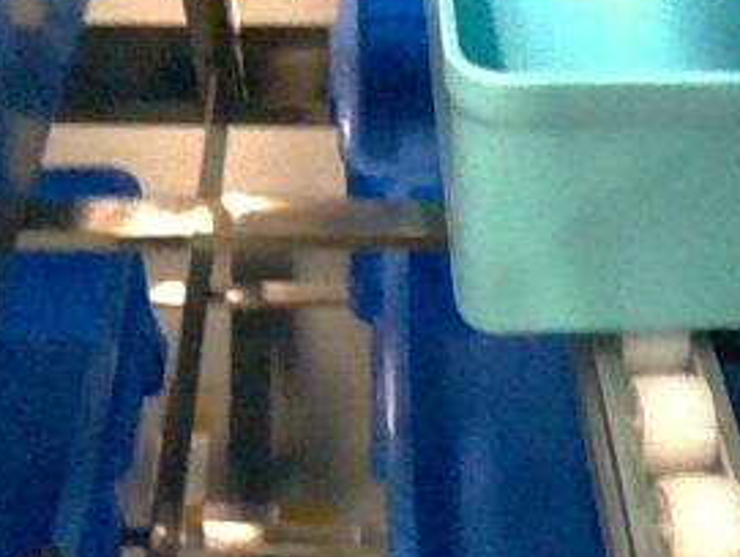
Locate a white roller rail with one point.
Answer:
(694, 528)

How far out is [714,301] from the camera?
1.062ft

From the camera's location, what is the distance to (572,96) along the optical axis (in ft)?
0.86

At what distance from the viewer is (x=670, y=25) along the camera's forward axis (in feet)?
1.50

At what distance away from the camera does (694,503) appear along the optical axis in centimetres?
29.2

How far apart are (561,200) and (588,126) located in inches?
1.06

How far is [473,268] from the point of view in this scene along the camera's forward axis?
315mm

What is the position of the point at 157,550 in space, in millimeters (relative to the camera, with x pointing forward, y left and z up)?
(706, 135, -173)

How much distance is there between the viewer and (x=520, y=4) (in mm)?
462

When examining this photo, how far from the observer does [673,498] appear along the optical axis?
11.58 inches

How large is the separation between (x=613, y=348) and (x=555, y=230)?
6.0 centimetres

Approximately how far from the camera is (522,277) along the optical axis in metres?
0.32

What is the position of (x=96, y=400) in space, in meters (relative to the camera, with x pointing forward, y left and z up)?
(0.617, 0.149, -0.067)
